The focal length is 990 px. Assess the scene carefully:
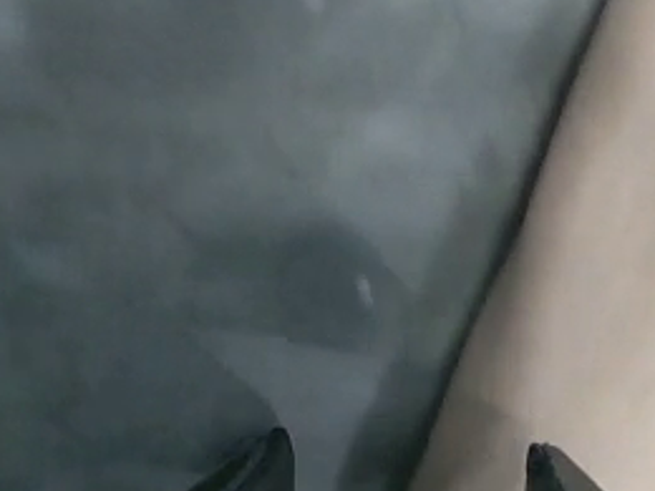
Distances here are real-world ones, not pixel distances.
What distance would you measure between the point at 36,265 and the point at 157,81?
0.026 meters

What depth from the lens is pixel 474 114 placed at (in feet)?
0.449

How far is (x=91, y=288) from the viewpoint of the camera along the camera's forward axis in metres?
0.126

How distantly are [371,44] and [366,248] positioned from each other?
29mm

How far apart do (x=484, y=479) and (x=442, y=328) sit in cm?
3.2

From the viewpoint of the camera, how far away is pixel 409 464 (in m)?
0.164

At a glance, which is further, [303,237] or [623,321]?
[623,321]

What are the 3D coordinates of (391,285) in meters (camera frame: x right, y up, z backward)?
(0.010, -0.006, -0.145)

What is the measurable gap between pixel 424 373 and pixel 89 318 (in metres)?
0.054

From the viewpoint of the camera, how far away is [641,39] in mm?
139

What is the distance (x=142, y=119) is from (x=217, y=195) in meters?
0.014

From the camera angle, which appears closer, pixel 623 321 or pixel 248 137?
pixel 248 137

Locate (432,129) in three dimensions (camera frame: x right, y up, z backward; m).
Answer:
(0.014, 0.016, -0.135)

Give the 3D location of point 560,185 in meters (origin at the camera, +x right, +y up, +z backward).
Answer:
(0.035, 0.009, -0.145)

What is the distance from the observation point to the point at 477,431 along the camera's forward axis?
16.1 cm

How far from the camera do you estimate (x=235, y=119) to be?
12.4 centimetres

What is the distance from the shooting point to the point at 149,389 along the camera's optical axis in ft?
0.448

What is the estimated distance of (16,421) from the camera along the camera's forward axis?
13.0 cm

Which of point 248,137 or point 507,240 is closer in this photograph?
point 248,137

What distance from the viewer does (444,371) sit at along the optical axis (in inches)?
6.18
